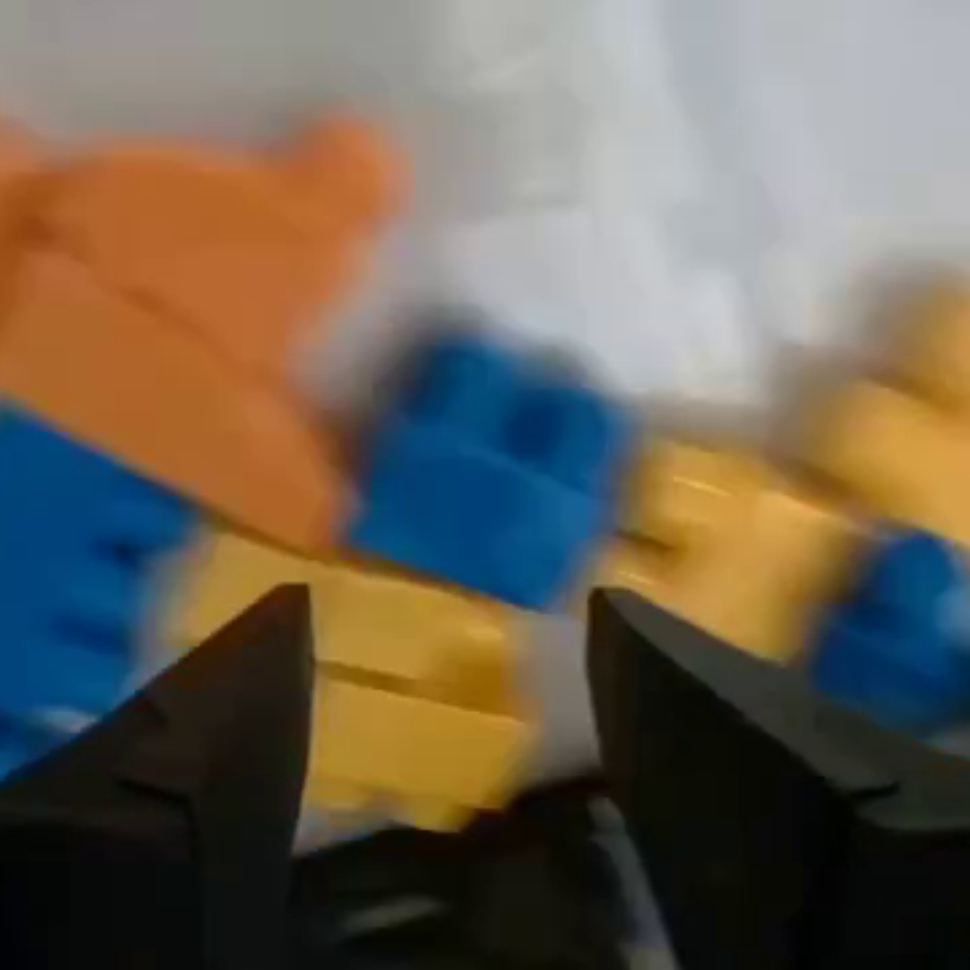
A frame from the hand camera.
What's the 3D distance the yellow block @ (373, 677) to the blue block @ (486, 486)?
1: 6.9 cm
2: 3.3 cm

1

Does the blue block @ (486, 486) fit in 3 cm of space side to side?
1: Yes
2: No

2

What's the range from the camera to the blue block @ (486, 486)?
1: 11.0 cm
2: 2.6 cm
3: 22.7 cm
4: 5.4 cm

3

